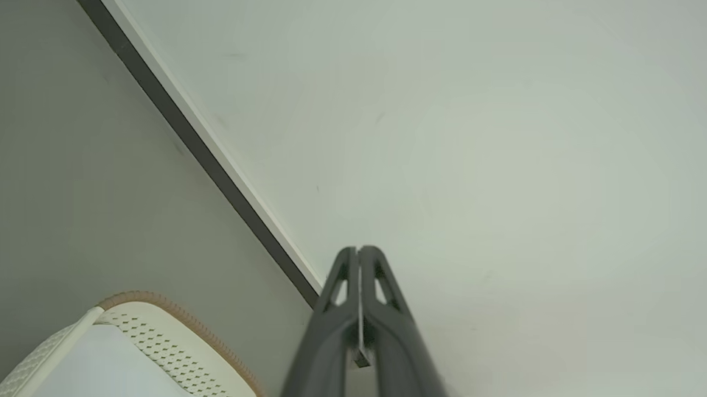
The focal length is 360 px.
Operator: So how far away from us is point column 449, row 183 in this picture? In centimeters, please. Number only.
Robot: 69.4
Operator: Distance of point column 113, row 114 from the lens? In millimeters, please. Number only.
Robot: 605
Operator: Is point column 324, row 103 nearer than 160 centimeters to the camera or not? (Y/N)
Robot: Y.
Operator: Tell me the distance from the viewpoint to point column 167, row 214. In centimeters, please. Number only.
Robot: 63.0
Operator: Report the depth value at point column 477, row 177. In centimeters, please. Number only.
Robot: 68.1
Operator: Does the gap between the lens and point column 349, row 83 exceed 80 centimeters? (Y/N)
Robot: N.
